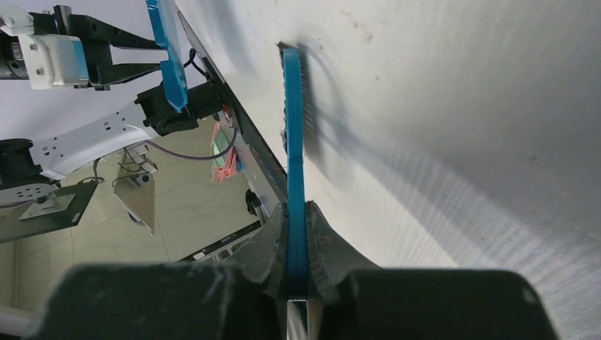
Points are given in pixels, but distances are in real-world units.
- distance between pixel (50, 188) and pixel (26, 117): 0.374 m.
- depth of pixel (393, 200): 0.155 m.
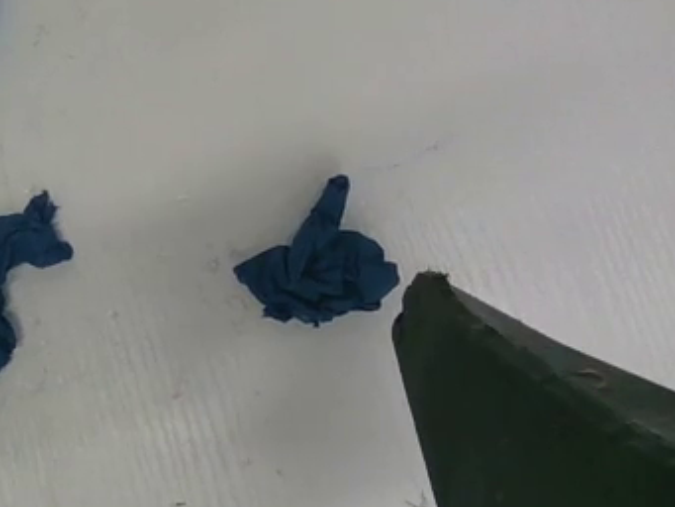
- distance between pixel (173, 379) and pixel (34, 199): 0.084 m.
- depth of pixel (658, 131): 0.315 m.
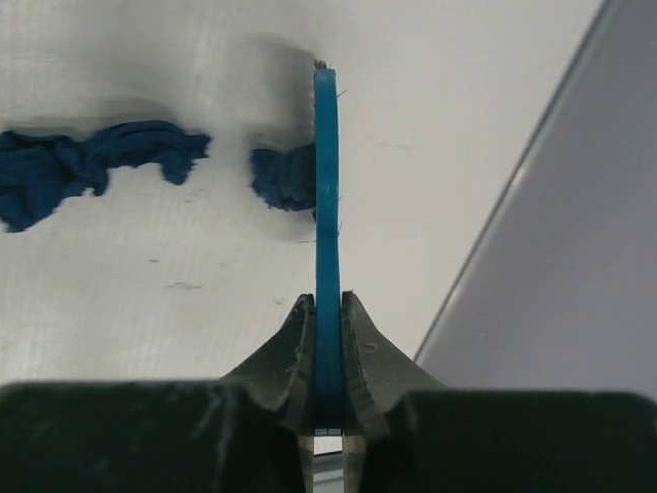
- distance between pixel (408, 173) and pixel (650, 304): 0.172 m.
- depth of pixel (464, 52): 0.245 m.
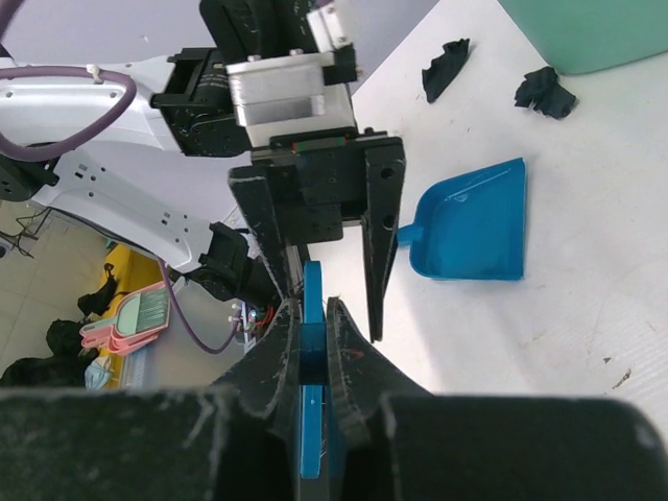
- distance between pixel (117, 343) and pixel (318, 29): 0.918 m.
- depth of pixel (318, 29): 0.193 m.
